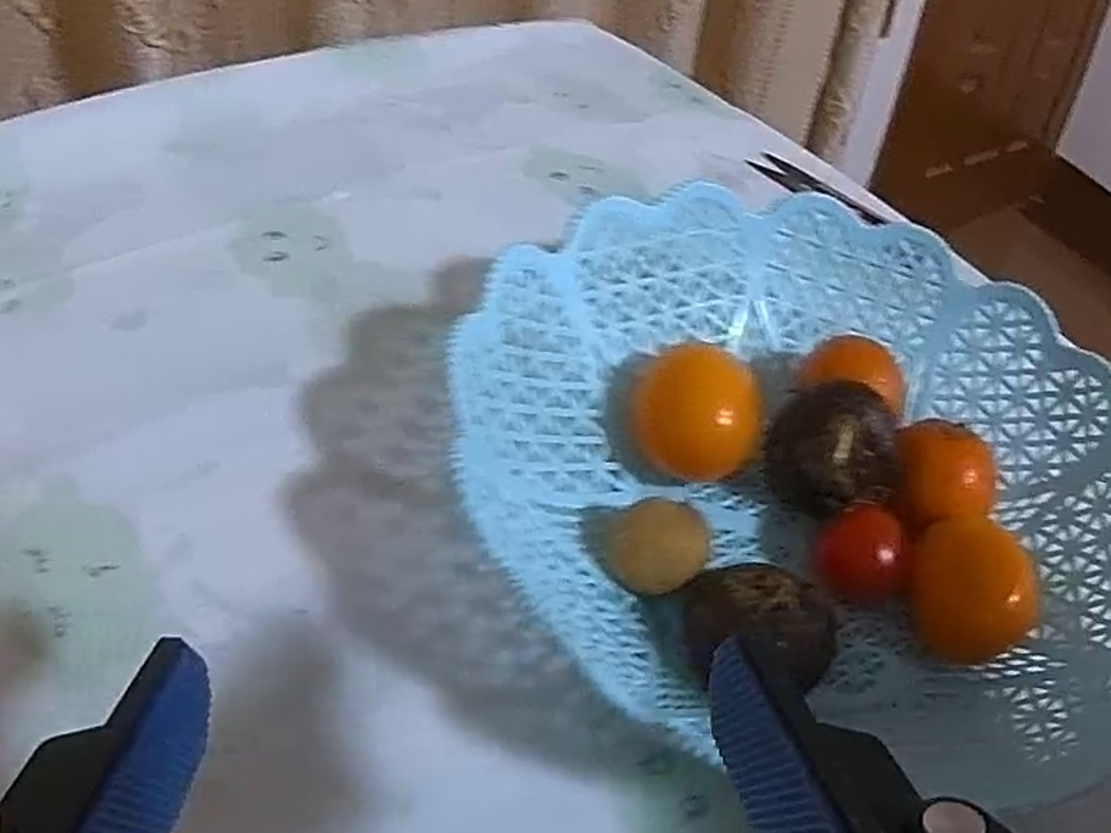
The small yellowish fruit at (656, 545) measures 0.028 m across.
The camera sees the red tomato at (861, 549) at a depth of 0.216 m.
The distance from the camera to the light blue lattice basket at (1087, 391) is 0.232 m.
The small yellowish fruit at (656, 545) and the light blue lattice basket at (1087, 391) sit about 0.158 m from each other.
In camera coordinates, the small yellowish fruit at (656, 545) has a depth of 0.218 m.
